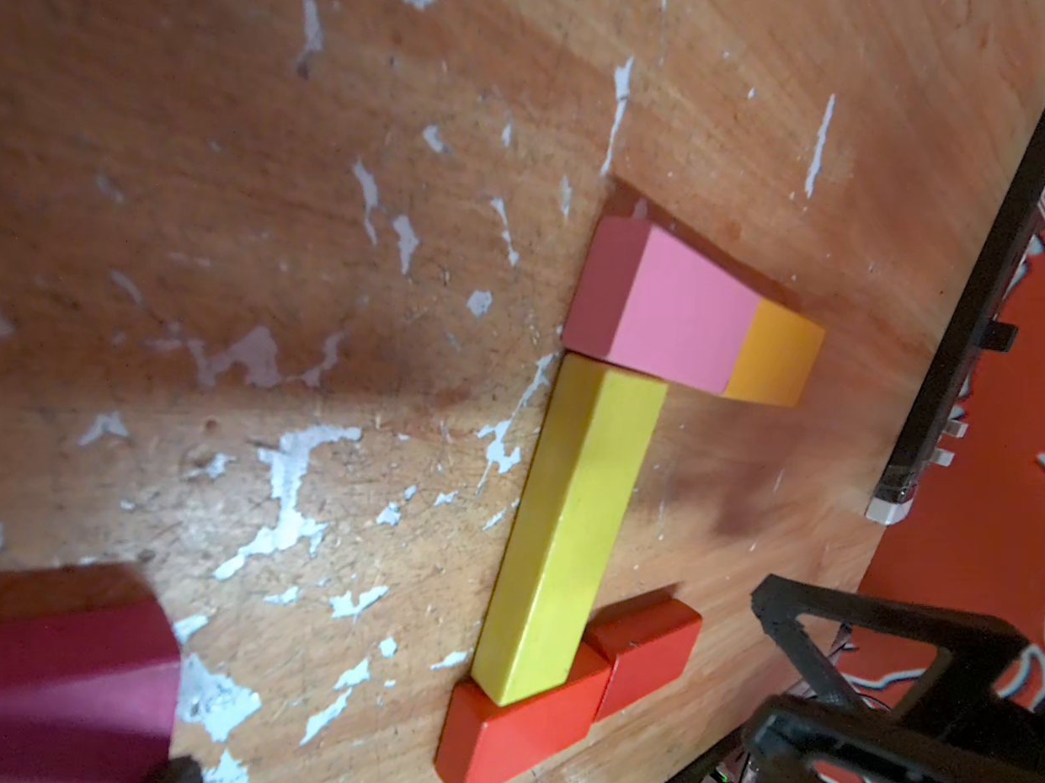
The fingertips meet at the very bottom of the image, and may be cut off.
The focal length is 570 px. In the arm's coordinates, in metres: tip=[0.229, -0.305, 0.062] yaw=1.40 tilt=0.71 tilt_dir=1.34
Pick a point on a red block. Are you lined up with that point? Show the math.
Red block: at (493, 739)
Where the gripper would land if lowered vertically: (341, 629)
Gap right in the picture ≈ 0.032 m
Gap up in the picture ≈ -0.047 m
Picture right, in the arm's axes = (cos(yaw), sin(yaw)) = (cos(1.40), sin(1.40)) = (0.170, 0.985)
Picture up, in the arm's axes = (-sin(yaw), cos(yaw)) = (-0.985, 0.170)
Move = gap right · picture right + gap up · picture up = 0.032 · (0.170, 0.985) + (-0.047) · (-0.985, 0.170) = (0.052, 0.024) m
Target = tip + move = (0.229, -0.305) + (0.052, 0.024) = (0.281, -0.281) m
Distance to move = √(0.052² + 0.024²) = 0.057 m
Lined up (within 0.02 m)? 0.057 ≥ 0.02, so no
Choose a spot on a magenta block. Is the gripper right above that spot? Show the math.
Magenta block: at (661, 315)
Where the gripper would land if lowered vertically: (341, 629)
Gap right in the picture ≈ 0.082 m
Gap up in the picture ≈ 0.054 m
Picture right, in the arm's axes = (cos(yaw), sin(yaw)) = (cos(1.40), sin(1.40)) = (0.170, 0.985)
Picture up, in the arm's axes = (-sin(yaw), cos(yaw)) = (-0.985, 0.170)
Move = gap right · picture right + gap up · picture up = 0.082 · (0.170, 0.985) + 0.054 · (-0.985, 0.170) = (-0.039, 0.090) m
Target = tip + move = (0.229, -0.305) + (-0.039, 0.090) = (0.190, -0.215) m
Distance to move = √((-0.039)² + 0.090²) = 0.098 m
Lined up (within 0.02 m)? 0.098 ≥ 0.02, so no
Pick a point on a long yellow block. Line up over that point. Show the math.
Long yellow block: at (605, 406)
Where the gripper would land if lowered vertically: (341, 629)
Gap right in the picture ≈ 0.066 m
Gap up in the picture ≈ 0.036 m
Picture right, in the arm's axes = (cos(yaw), sin(yaw)) = (cos(1.40), sin(1.40)) = (0.170, 0.985)
Picture up, in the arm's axes = (-sin(yaw), cos(yaw)) = (-0.985, 0.170)
Move = gap right · picture right + gap up · picture up = 0.066 · (0.170, 0.985) + 0.036 · (-0.985, 0.170) = (-0.024, 0.071) m
Target = tip + move = (0.229, -0.305) + (-0.024, 0.071) = (0.205, -0.234) m
Distance to move = √((-0.024)² + 0.071²) = 0.075 m
Already lined up (within 0.02 m)? 0.075 ≥ 0.02, so no
